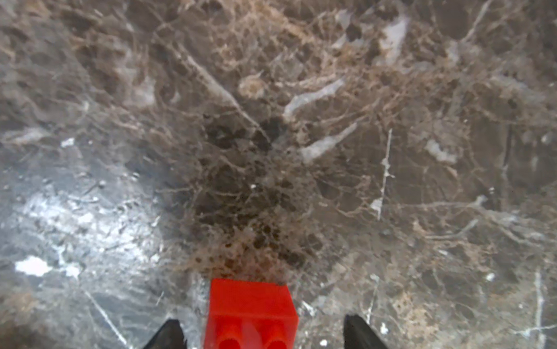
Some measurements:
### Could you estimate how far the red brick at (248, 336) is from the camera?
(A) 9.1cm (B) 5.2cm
(A) 9.1cm

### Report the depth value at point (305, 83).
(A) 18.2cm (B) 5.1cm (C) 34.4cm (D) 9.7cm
(D) 9.7cm

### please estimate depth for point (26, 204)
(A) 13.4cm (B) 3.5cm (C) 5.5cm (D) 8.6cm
(D) 8.6cm

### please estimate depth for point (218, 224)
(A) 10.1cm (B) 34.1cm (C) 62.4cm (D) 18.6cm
(A) 10.1cm

